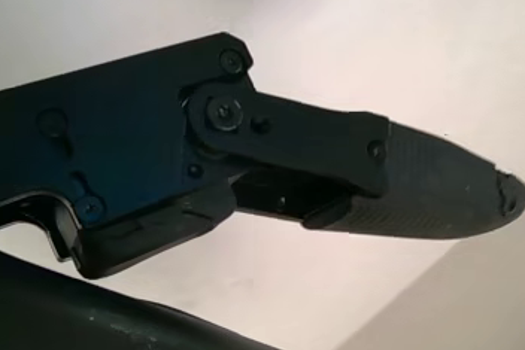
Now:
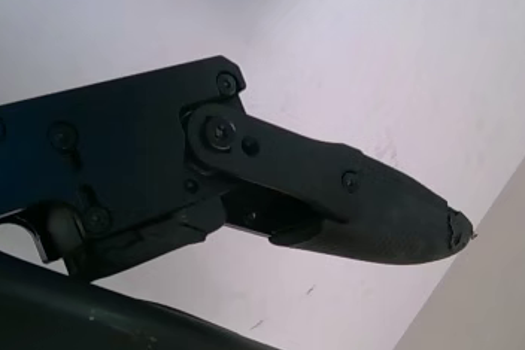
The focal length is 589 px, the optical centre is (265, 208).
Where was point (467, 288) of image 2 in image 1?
[415, 310]
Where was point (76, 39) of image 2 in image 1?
out of view
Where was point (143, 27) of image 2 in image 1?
out of view
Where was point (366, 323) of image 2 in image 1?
[305, 321]
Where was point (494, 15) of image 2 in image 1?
[496, 53]
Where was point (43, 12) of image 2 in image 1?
out of view
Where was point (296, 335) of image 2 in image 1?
[230, 317]
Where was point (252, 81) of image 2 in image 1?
hidden
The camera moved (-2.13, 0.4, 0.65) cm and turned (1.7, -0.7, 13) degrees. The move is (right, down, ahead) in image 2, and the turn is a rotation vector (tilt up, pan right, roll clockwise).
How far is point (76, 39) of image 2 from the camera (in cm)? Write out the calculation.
Match in image 1: out of view, so can't triangulate
Depth by eye ≈ 21.6 cm
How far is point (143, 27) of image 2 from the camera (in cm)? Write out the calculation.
Match in image 1: out of view, so can't triangulate
Depth by eye ≈ 23.5 cm
